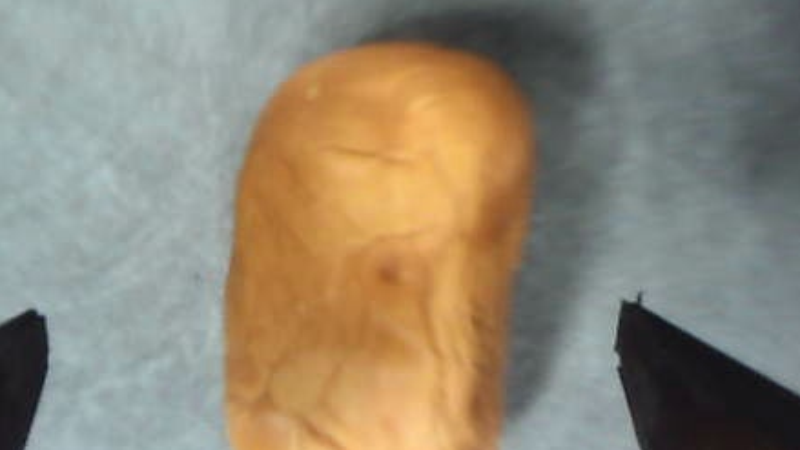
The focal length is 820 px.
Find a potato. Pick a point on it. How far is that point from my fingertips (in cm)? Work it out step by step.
Where the fingertips would meet: pixel (338, 335), depth ~ 12.3 cm
Potato: pixel (383, 194), depth ~ 12.1 cm
Forward = object depth - fingertip depth = 12.1 - 12.3 = -0.2 cm
Right of the fingertips ~ 0.7 cm
Down from the fingertips ~ -2.1 cm
Straight-line distance = sqrt(forward**2 + right**2 + down**2) = sqrt((-0.2)**2 + 0.7**2 + (-2.1)**2) = 2.2 cm
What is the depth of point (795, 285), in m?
0.156
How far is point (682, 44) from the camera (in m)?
0.153
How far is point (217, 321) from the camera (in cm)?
18.1
